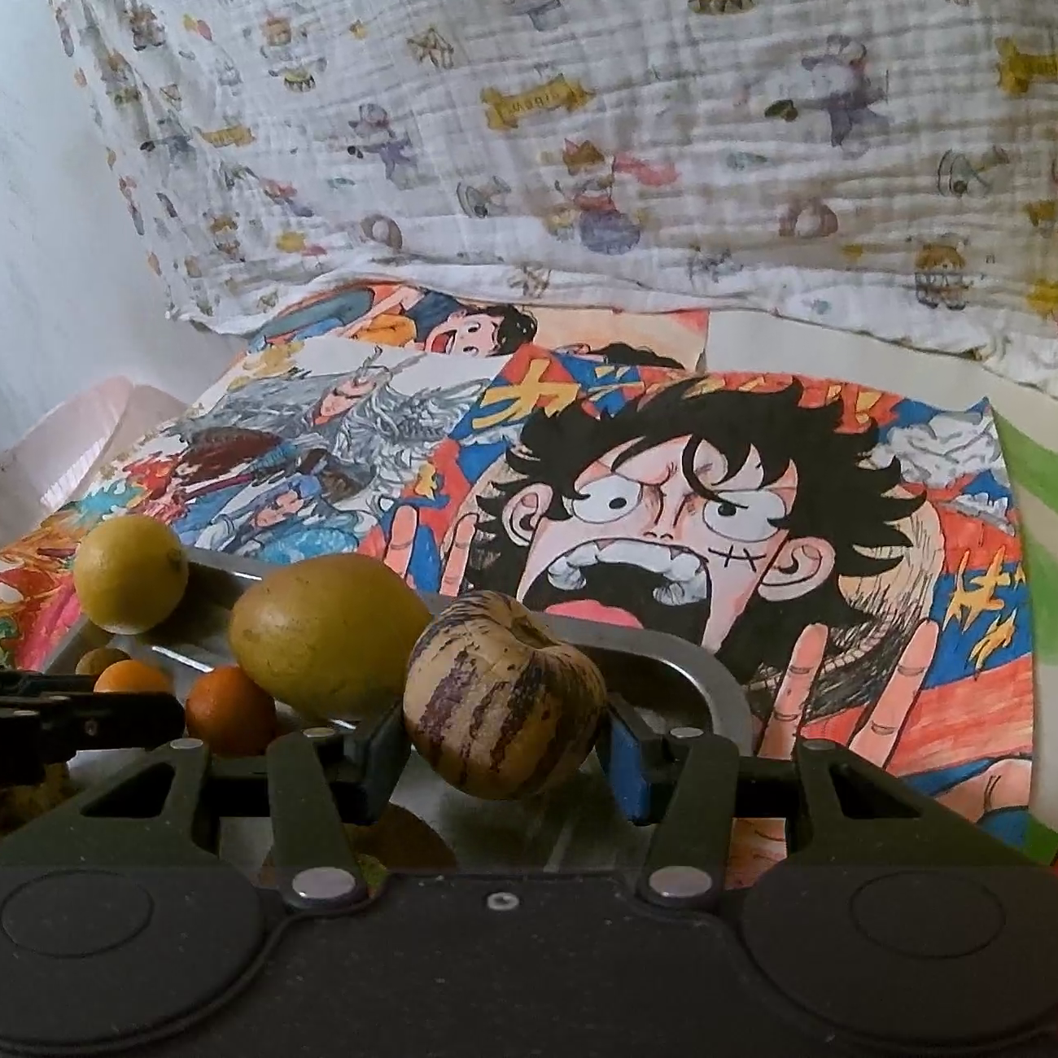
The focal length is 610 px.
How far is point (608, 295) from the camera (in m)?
0.370
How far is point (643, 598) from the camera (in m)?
0.211
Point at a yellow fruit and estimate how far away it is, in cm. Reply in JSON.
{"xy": [132, 567], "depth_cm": 23.2}
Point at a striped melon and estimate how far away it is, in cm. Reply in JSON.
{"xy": [503, 706], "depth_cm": 11.5}
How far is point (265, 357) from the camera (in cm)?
43.7
